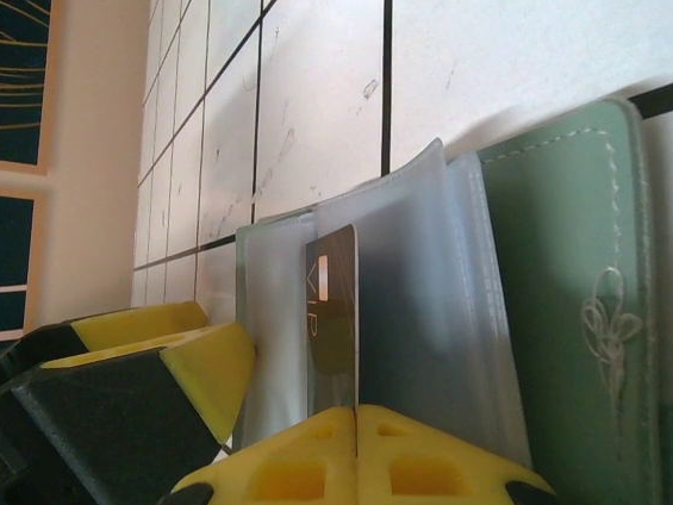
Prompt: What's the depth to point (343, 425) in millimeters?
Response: 81

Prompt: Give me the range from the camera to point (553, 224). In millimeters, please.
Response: 74

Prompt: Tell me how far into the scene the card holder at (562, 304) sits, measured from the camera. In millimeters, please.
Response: 72

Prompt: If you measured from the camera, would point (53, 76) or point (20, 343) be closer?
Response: point (20, 343)

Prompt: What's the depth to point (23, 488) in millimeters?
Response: 123

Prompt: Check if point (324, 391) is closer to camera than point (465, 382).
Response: no

